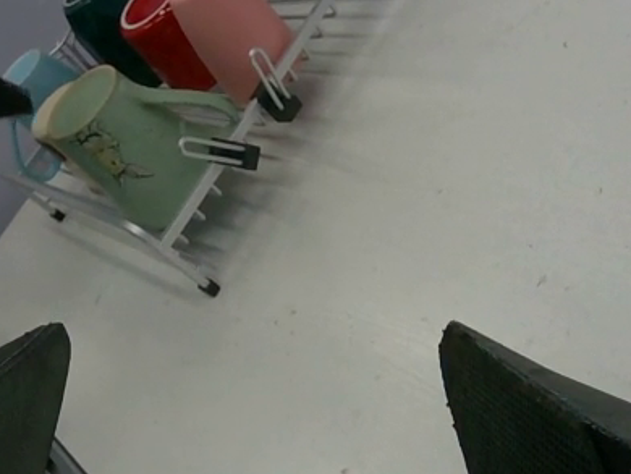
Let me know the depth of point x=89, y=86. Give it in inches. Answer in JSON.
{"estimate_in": 18.7}

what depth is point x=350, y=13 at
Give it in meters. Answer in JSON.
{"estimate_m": 0.619}

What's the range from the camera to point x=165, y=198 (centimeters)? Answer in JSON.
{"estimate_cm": 48.6}

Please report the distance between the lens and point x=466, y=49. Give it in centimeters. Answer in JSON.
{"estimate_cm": 51.2}

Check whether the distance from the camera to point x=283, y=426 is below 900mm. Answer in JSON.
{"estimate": true}

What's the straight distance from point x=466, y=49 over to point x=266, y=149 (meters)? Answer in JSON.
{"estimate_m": 0.190}

